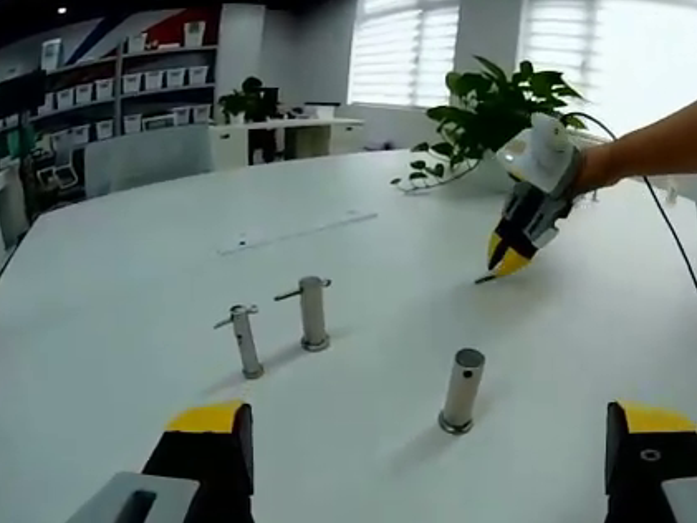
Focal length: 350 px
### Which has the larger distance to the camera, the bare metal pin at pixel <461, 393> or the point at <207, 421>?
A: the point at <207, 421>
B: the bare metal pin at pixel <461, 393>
B

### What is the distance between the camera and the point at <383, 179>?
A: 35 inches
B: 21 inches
A

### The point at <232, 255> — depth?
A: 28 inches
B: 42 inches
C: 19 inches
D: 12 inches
C

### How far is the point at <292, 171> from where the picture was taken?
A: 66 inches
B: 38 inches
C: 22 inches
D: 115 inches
B

